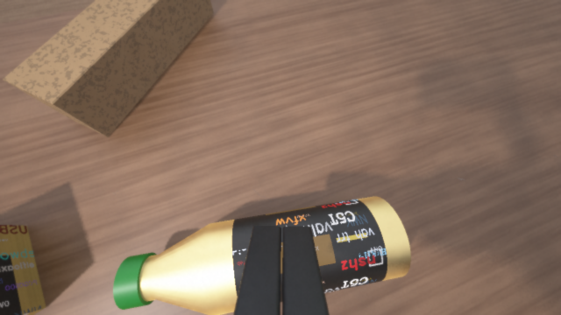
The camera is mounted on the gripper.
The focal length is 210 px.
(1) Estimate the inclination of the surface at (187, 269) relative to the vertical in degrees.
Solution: 66°
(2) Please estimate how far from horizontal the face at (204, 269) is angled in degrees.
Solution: 4°
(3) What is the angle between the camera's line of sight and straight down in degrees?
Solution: 20°
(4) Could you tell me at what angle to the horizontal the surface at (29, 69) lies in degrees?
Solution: 0°
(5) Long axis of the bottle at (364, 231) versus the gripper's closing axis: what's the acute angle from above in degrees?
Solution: 10°
